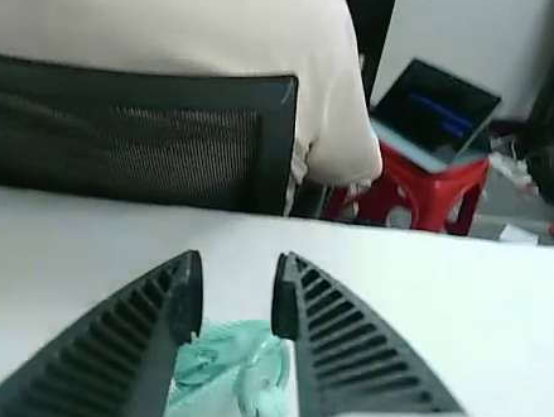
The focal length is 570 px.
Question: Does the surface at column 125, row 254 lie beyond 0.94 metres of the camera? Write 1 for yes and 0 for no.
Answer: 0

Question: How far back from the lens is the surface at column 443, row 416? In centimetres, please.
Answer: It's roughly 9.1 centimetres from the lens.

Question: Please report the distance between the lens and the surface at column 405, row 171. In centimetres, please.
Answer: I'd say 122.7 centimetres.

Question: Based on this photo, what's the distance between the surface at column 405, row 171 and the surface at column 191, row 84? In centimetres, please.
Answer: About 88.5 centimetres apart.

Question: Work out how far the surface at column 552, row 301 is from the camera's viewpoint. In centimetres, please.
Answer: Maybe 51.3 centimetres.

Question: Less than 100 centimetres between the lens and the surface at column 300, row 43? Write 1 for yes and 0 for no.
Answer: 1

